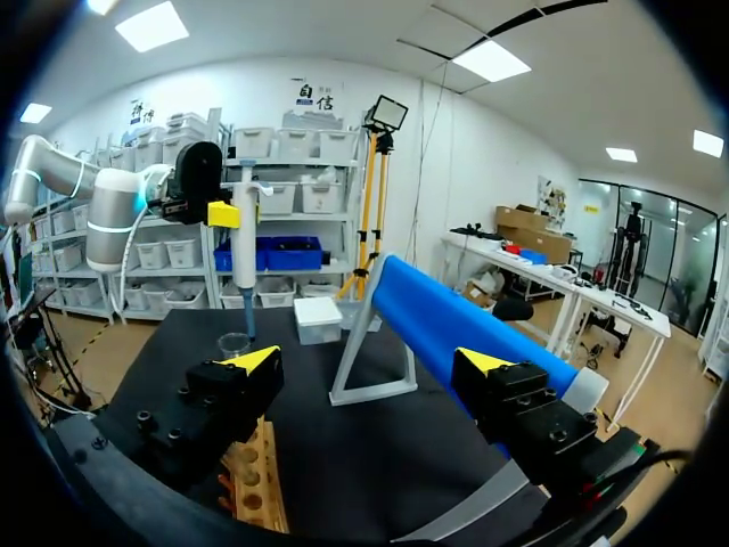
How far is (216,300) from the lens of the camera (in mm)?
1659

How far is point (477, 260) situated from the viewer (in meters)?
3.017

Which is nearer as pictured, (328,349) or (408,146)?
(328,349)

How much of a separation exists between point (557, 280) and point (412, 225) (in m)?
1.663

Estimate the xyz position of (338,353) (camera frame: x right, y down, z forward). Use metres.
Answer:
(-0.070, 0.198, 0.518)

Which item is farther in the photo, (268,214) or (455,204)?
(455,204)

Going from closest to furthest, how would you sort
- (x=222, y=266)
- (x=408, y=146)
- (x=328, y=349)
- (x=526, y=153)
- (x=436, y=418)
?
(x=436, y=418)
(x=328, y=349)
(x=222, y=266)
(x=408, y=146)
(x=526, y=153)

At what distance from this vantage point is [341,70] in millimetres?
1864

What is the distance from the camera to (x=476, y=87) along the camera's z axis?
2.065 metres

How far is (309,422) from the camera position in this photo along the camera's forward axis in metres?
0.324

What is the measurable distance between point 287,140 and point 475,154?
91.23 inches

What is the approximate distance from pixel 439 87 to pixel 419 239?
6.375 feet

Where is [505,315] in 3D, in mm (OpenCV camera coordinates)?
(814, 292, 1259)

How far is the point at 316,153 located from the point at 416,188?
1.218 m

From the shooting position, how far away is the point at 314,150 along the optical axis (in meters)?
1.705

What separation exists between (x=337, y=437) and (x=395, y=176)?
2.436 metres

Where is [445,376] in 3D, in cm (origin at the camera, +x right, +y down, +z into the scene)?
(6.0, 8.7, 16.8)

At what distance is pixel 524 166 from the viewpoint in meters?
2.981

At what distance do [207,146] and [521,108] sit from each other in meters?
3.632

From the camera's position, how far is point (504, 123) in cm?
265.8

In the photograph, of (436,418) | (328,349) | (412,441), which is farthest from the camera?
(328,349)

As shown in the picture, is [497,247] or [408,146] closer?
[497,247]

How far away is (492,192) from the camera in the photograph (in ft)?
9.451
